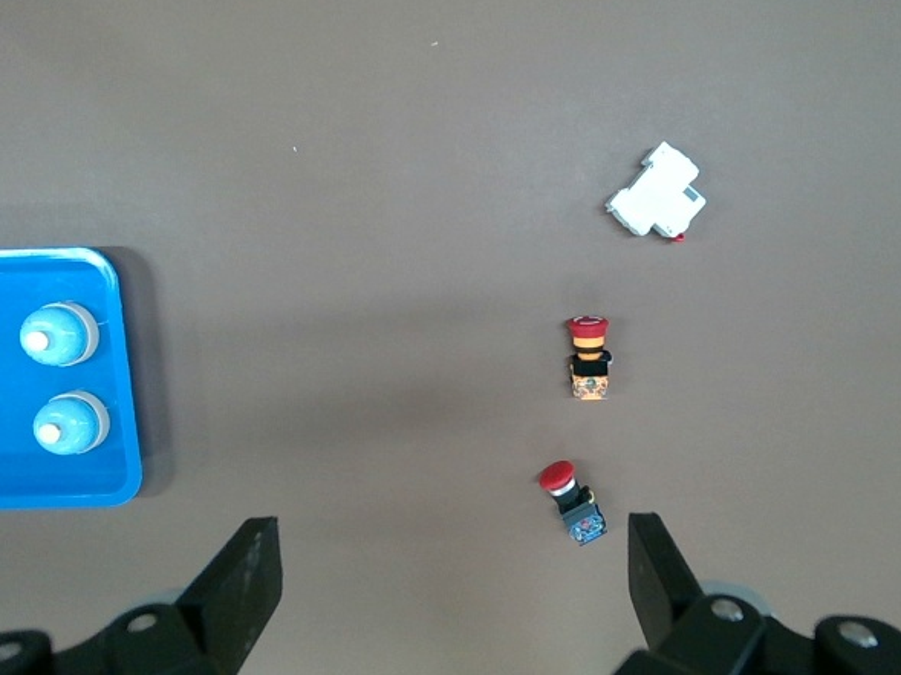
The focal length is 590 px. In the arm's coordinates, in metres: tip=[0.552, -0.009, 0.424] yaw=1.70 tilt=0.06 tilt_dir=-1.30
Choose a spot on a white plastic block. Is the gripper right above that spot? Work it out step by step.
White plastic block: pixel (661, 201)
Going straight down, the gripper lands at: (502, 316)
Error right in the picture ≈ 0.146 m
Error up in the picture ≈ 0.109 m
Picture right, in the arm's axes = (cos(yaw), sin(yaw)) = (cos(1.70), sin(1.70)) = (-0.129, 0.992)
Picture up, in the arm's axes = (-sin(yaw), cos(yaw)) = (-0.992, -0.129)
Move = error right * picture right + error up * picture up = 0.146 * (-0.129, 0.992) + 0.109 * (-0.992, -0.129) = (-0.127, 0.131) m
Goal = tip + move = (0.552, -0.009) + (-0.127, 0.131) = (0.425, 0.122) m
Distance to move = sqrt((-0.127)^2 + 0.131^2) = 0.182 m
Lined up (within 0.02 m)? 0.182 >= 0.02, so no
